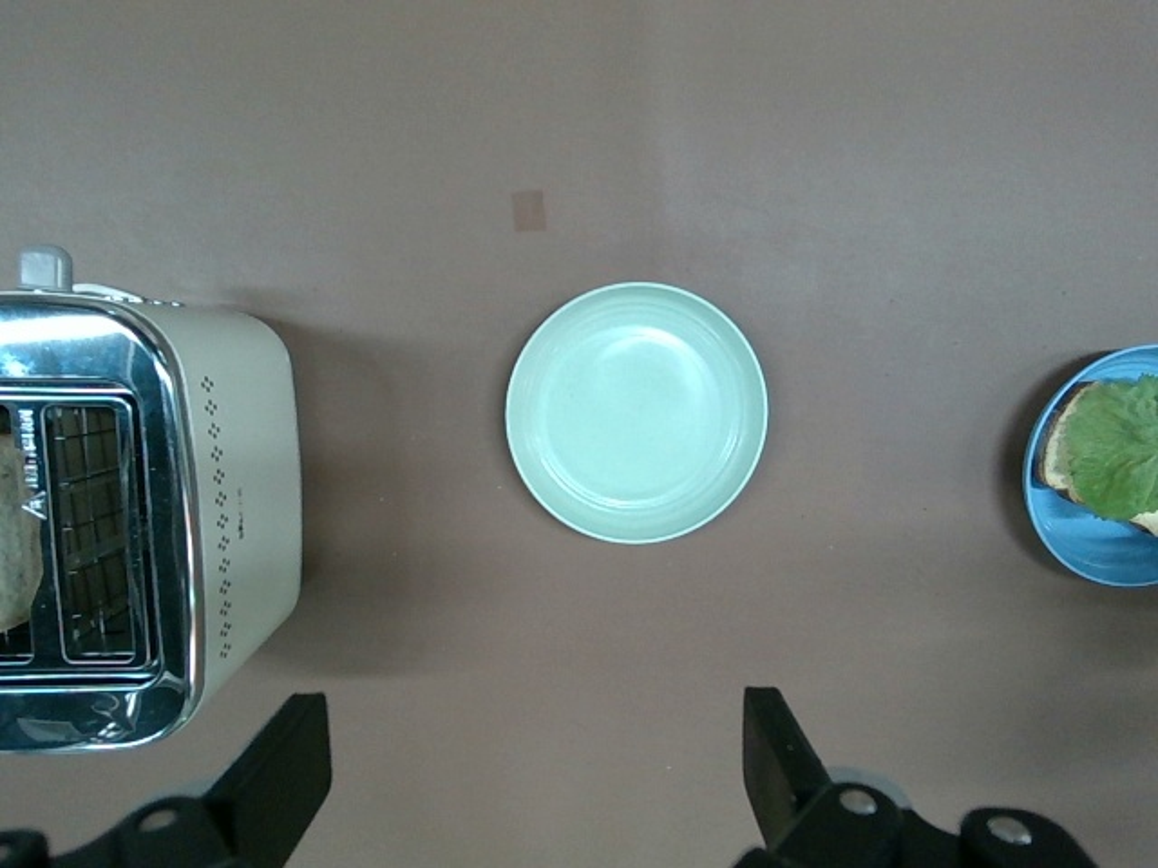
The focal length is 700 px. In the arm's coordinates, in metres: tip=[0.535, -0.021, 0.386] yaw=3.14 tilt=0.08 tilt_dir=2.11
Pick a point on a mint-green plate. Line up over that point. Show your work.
Mint-green plate: at (637, 396)
Where the gripper would land: (551, 446)
Gap right in the image ~ 0.068 m
Gap up in the image ~ 0.036 m
Image right, in the arm's axes = (cos(yaw), sin(yaw)) = (cos(3.14), sin(3.14)) = (-1.000, 0.002)
Image up, in the arm's axes = (-sin(yaw), cos(yaw)) = (-0.002, -1.000)
Move = gap right * image right + gap up * image up = 0.068 * (-1.000, 0.002) + 0.036 * (-0.002, -1.000) = (-0.068, -0.036) m
Goal = tip + move = (0.535, -0.021) + (-0.068, -0.036) = (0.467, -0.057) m
Distance to move = sqrt((-0.068)**2 + (-0.036)**2) = 0.077 m
Lined up before moving (within 0.02 m)? 0.077 >= 0.02, so no
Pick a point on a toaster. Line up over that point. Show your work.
Toaster: at (151, 465)
Where the gripper would land: (551, 446)
Gap right in the image ~ -0.206 m
Gap up in the image ~ 0.025 m (measured in the arm's xy plane; from this camera angle, the point appears below the landing spot)
Image right, in the arm's axes = (cos(yaw), sin(yaw)) = (cos(3.14), sin(3.14)) = (-1.000, 0.002)
Image up, in the arm's axes = (-sin(yaw), cos(yaw)) = (-0.002, -1.000)
Move = gap right * image right + gap up * image up = -0.206 * (-1.000, 0.002) + 0.025 * (-0.002, -1.000) = (0.206, -0.025) m
Goal = tip + move = (0.535, -0.021) + (0.206, -0.025) = (0.741, -0.046) m
Distance to move = sqrt(0.206**2 + (-0.025)**2) = 0.208 m
Lined up before moving (within 0.02 m)? 0.208 >= 0.02, so no
